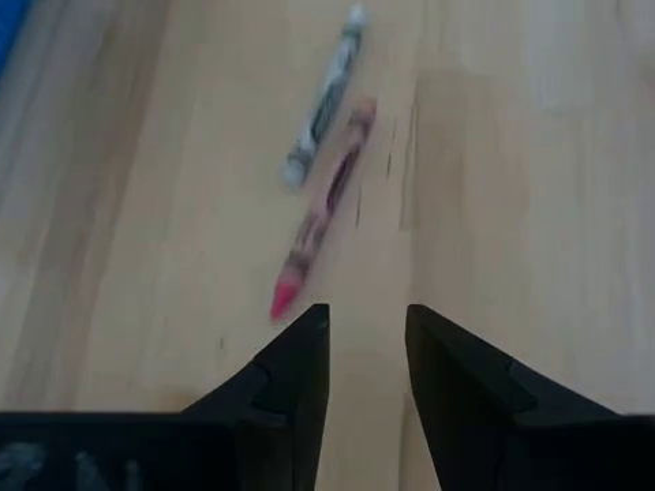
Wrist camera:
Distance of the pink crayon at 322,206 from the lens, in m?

Around 0.169 m

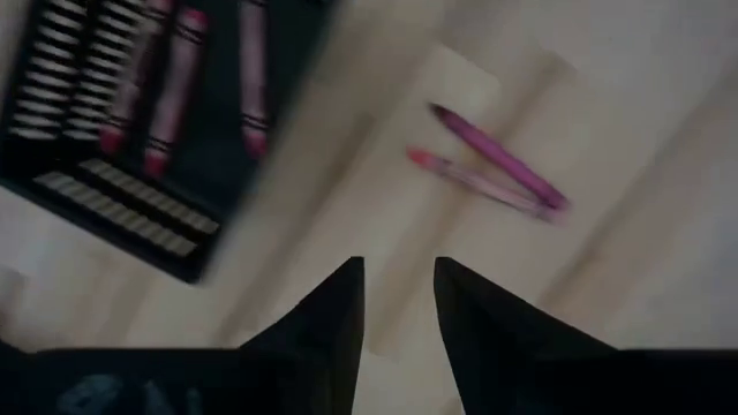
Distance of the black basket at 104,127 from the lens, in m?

Around 0.205 m

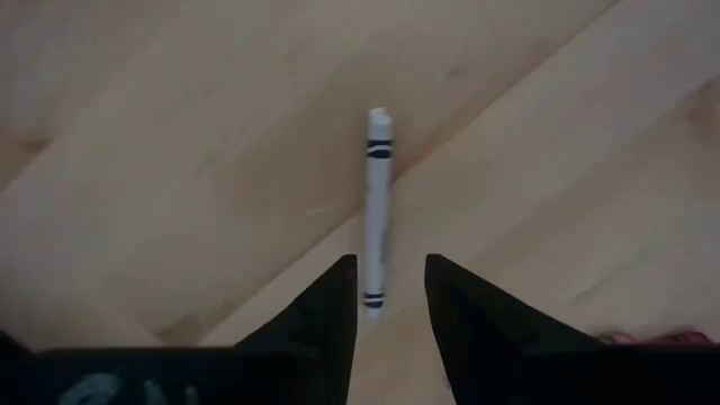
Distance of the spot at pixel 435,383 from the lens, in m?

Around 0.172 m

